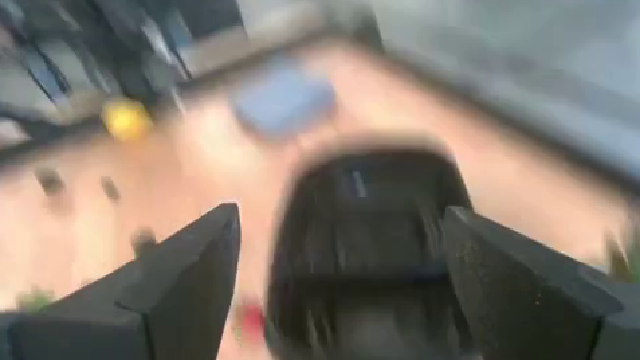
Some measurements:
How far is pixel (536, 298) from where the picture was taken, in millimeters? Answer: 75
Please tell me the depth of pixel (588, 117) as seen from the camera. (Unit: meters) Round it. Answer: 1.94
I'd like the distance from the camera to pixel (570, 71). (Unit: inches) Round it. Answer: 81
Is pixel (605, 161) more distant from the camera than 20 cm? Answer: Yes
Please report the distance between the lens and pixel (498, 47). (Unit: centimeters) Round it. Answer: 239
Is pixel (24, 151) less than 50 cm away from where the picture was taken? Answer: No
